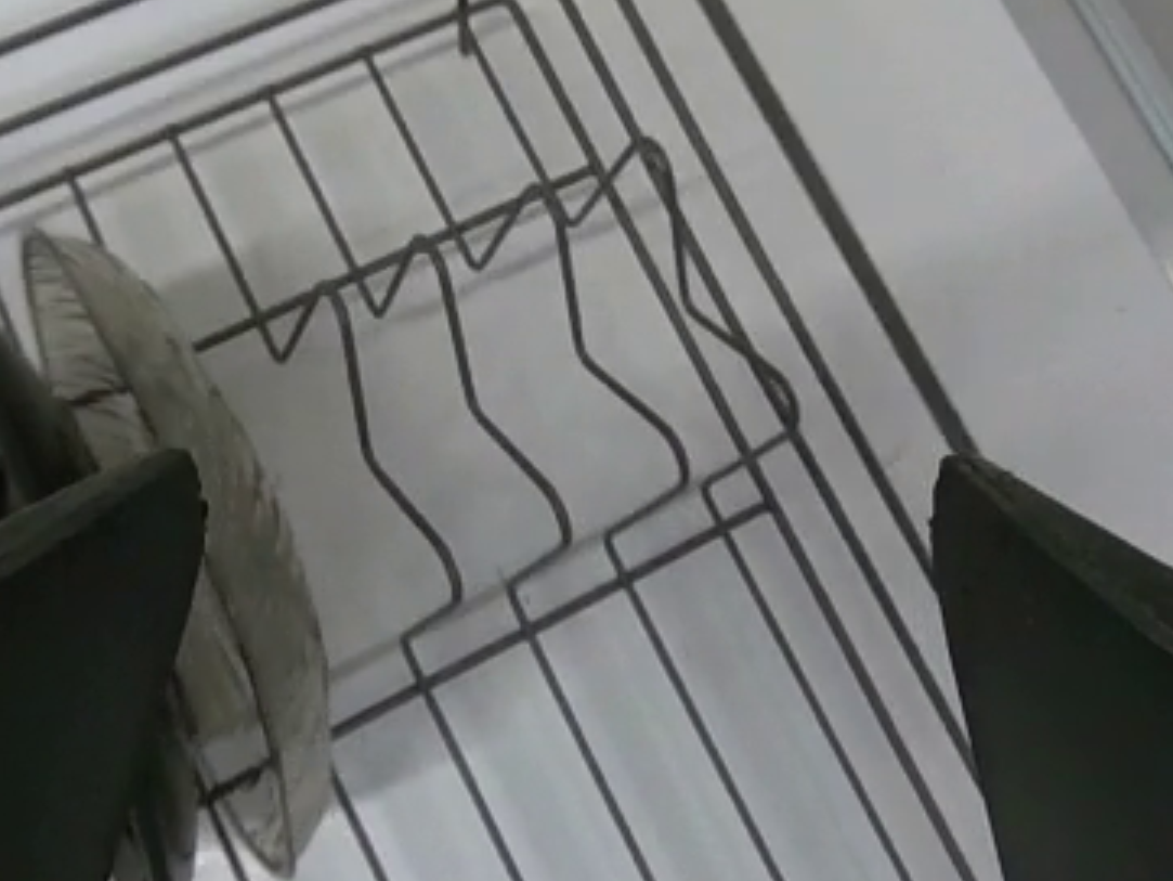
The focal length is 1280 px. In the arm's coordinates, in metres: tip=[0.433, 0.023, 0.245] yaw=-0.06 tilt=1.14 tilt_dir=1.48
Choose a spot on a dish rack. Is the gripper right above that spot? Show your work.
Dish rack: pixel (375, 56)
Going straight down, the gripper lands at: (544, 599)
Offset right in the picture ≈ -0.055 m
Offset up in the picture ≈ 0.164 m
Picture right, in the arm's axes = (cos(yaw), sin(yaw)) = (cos(-0.06), sin(-0.06)) = (0.998, -0.060)
Picture up, in the arm's axes = (-sin(yaw), cos(yaw)) = (0.060, 0.998)
Move = offset right * picture right + offset up * picture up = -0.055 * (0.998, -0.060) + 0.164 * (0.060, 0.998) = (-0.045, 0.167) m
Target = tip + move = (0.433, 0.023) + (-0.045, 0.167) = (0.388, 0.190) m
Length of the move = sqrt((-0.045)^2 + 0.167^2) = 0.173 m
Lined up (within 0.02 m)? 0.173 >= 0.02, so no
